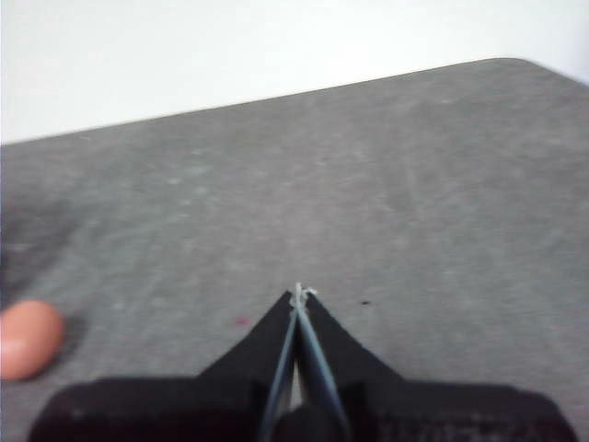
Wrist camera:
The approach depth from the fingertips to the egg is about 4 in.
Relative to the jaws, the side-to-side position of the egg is 7 in to the left.
